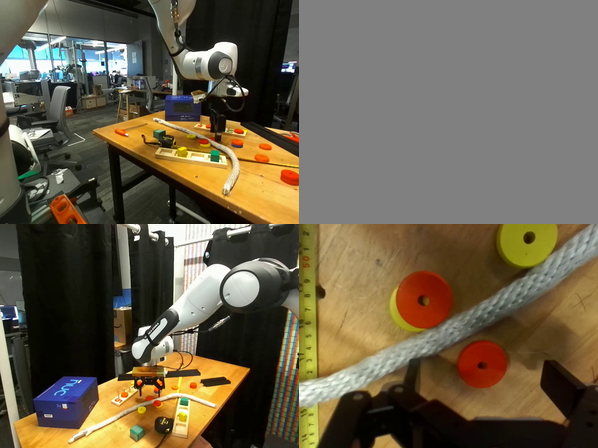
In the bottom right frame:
The estimated distance from the surface at (380, 408) to the surface at (342, 250) is 4 in.
From the lens, the surface at (342, 250) is about 6 in away.
In this photo, of the surface at (361, 294) and the surface at (380, 408), the one closer to the camera is the surface at (380, 408).
From the lens, the surface at (530, 338) is about 7 in away.
The photo places the surface at (593, 314) at a depth of 7 in.
